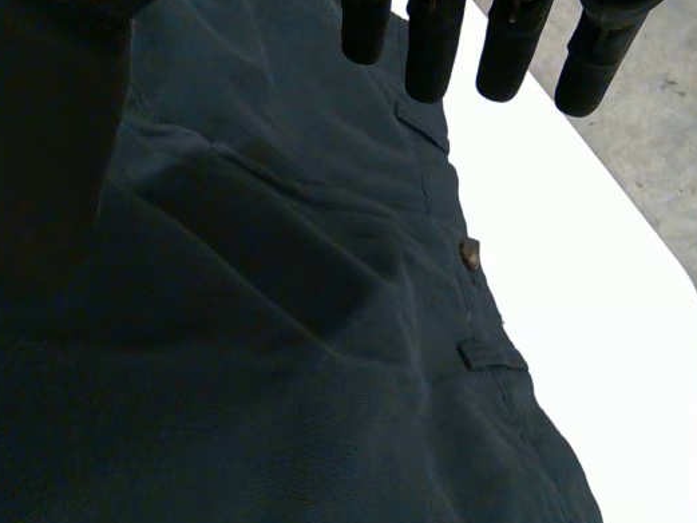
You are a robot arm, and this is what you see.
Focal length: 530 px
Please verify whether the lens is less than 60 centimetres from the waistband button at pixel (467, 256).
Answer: Yep.
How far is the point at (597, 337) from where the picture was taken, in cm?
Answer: 40.6 centimetres.
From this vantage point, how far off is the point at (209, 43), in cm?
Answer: 23.0 centimetres.
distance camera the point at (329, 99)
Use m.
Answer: 0.301 metres.
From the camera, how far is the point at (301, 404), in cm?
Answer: 14.4 centimetres.
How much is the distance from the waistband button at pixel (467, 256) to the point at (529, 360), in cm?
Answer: 8.0 centimetres.
